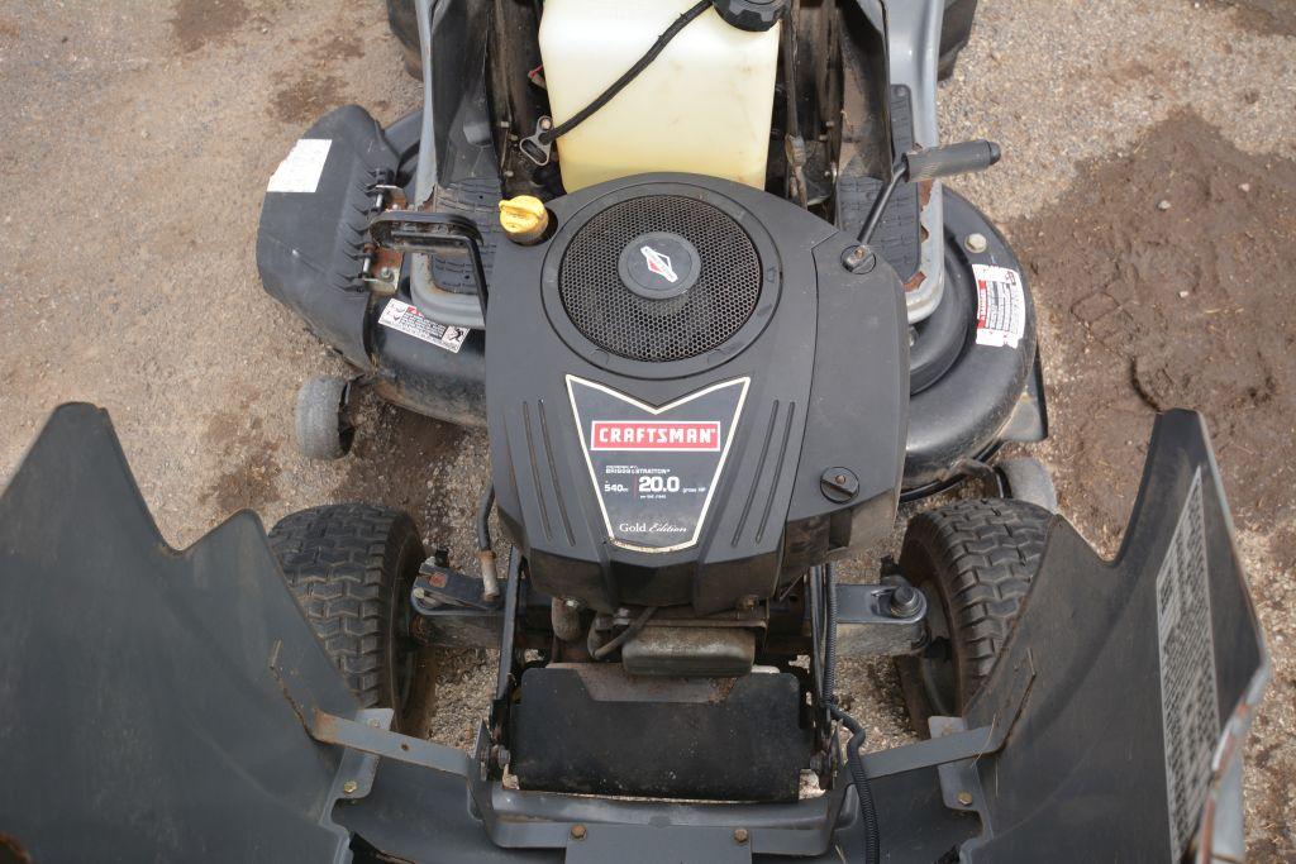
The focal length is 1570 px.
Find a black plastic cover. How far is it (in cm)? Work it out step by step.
Position in the image: (735, 442)
Opposite edges: (498, 488), (903, 344)
Apparent size = √((903 - 498)² + (488 - 344)²) = 430 px
True size ≈ 43.9 cm
Depth = focal length × true size / apparent size = 1570 × 43.9 / 430 = 160.3 cm
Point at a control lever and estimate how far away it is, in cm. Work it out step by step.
Position in the image: (914, 173)
Opposite edges: (842, 256), (982, 139)
Apparent size = √((982 - 842)² + (256 - 139)²) = 182 px
True size ≈ 20.7 cm
Depth = focal length × true size / apparent size = 1570 × 20.7 / 182 = 178.6 cm
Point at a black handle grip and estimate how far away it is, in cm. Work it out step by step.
Position in the image: (951, 160)
Opposite edges: (906, 168), (997, 151)
Apparent size = √((997 - 906)² + (168 - 151)²) = 93 px
True size ≈ 10.6 cm
Depth = focal length × true size / apparent size = 1570 × 10.6 / 93 = 178.9 cm
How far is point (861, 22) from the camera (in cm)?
218.2
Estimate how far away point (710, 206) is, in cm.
170.5
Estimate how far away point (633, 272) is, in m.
1.64
